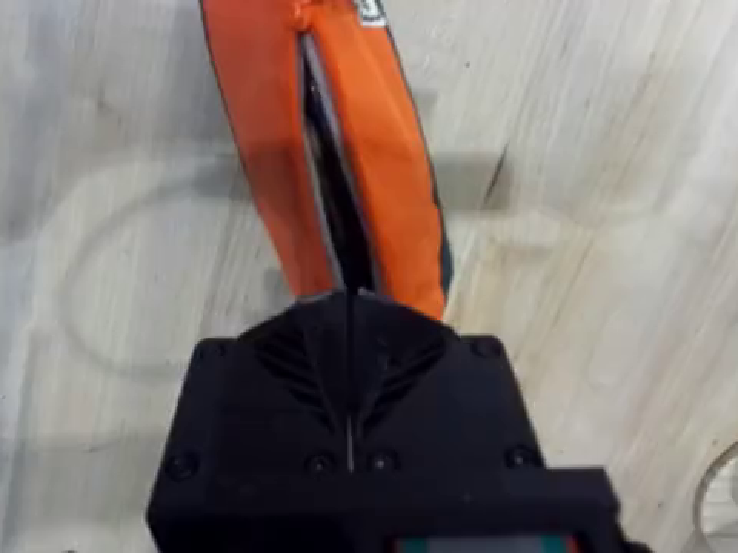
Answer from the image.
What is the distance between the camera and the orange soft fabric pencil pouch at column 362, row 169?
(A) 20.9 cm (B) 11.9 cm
(A) 20.9 cm

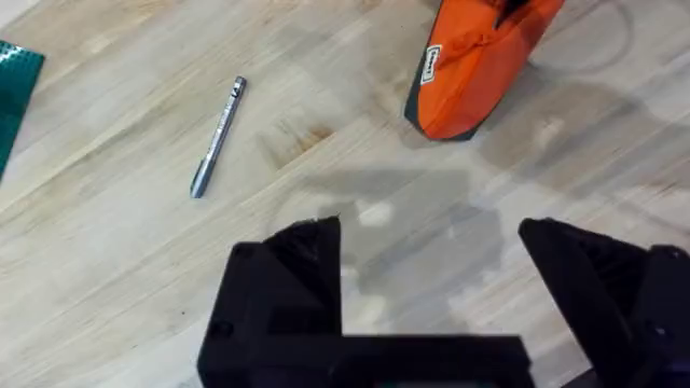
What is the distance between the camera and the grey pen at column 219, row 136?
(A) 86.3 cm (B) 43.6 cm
(B) 43.6 cm

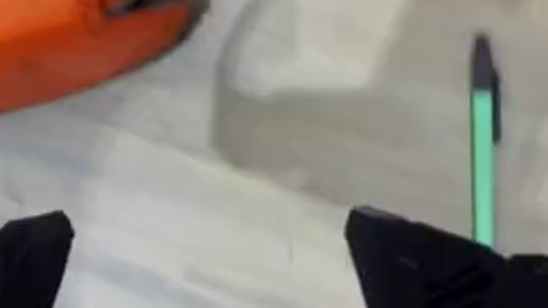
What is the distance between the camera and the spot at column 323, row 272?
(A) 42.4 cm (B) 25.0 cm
(A) 42.4 cm

